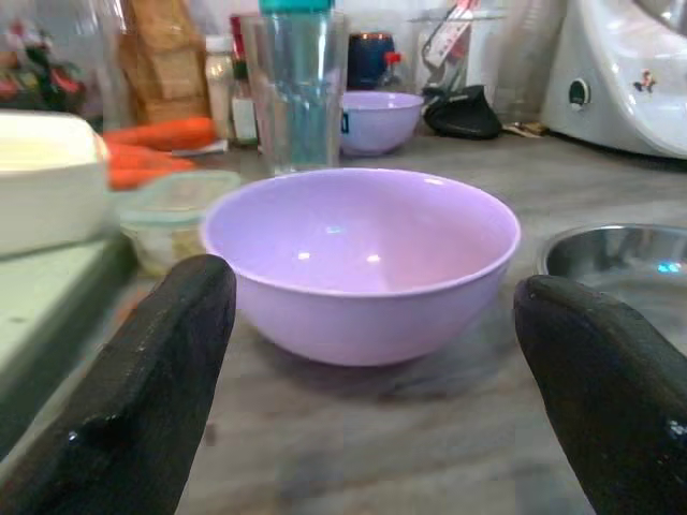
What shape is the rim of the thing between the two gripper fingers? Its rim is round.
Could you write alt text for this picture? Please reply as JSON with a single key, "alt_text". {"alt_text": "A light purple bowl between two dark gripper fingers on a grey streaked countertop, with carrots, containers and bottles behind it."}
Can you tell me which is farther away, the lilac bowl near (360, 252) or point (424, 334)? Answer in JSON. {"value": "lilac bowl near (360, 252)"}
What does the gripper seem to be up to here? It seems to be lining up to pick up, or having just let go of, the purple bowl on the counter.
